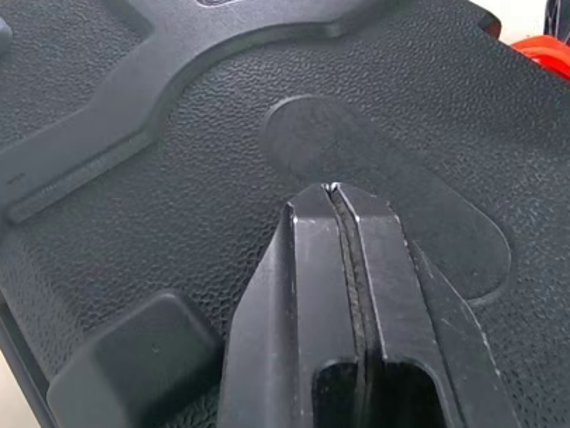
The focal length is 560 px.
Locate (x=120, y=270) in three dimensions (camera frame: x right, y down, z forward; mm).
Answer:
(-33, 11, 110)

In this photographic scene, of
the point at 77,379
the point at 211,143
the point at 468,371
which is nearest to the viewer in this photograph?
the point at 468,371

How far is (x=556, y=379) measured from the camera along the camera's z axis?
0.318 ft

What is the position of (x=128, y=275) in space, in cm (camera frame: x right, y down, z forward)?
(-3.1, 1.2, 11.0)

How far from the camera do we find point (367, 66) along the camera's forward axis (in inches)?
5.64

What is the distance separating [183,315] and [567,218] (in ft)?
0.26

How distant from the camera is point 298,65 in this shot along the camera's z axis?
145 mm

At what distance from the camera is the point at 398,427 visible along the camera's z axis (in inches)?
2.47

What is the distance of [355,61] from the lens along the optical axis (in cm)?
14.5

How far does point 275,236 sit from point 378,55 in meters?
0.08

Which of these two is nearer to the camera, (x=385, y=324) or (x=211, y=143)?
(x=385, y=324)

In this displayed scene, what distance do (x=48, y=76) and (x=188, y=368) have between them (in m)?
0.09

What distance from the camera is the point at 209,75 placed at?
14.2 cm

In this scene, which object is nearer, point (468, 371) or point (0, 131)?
point (468, 371)

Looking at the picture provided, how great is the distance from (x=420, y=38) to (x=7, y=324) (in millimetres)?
123

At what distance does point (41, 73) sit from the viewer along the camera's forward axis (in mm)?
142

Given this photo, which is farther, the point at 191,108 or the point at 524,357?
the point at 191,108

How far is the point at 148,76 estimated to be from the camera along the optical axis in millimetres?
138

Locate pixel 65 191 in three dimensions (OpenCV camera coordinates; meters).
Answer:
(-0.048, -0.005, 0.120)

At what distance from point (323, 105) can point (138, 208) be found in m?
0.05

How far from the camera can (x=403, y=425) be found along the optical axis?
0.204 feet

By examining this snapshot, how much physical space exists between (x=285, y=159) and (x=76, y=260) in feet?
0.16

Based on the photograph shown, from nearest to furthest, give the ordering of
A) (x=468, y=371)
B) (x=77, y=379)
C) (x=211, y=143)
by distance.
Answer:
(x=468, y=371)
(x=77, y=379)
(x=211, y=143)
